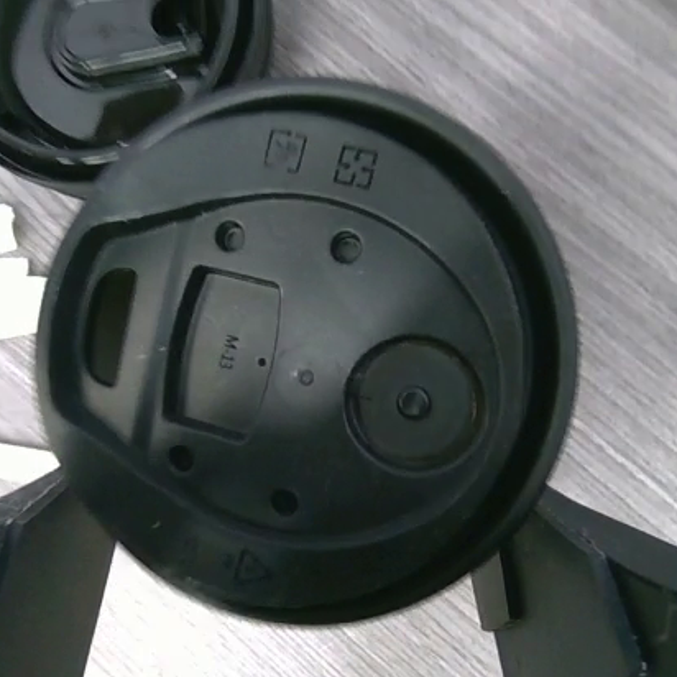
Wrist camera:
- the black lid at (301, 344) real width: 8.1 centimeters
